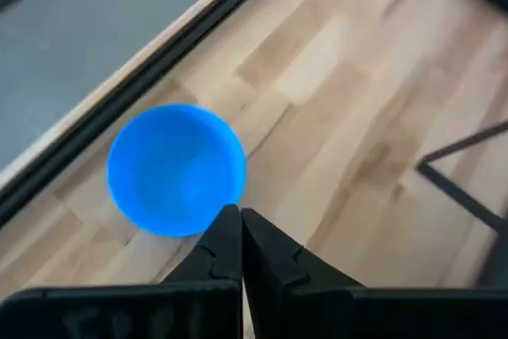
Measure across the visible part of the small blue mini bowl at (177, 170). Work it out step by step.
Actual size ≈ 12.1 cm
Edges: (107, 170), (245, 170)
Apparent size = 245 - 107 = 138 px
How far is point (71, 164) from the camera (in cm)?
31.4
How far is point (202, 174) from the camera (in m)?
0.32
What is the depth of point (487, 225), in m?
0.34
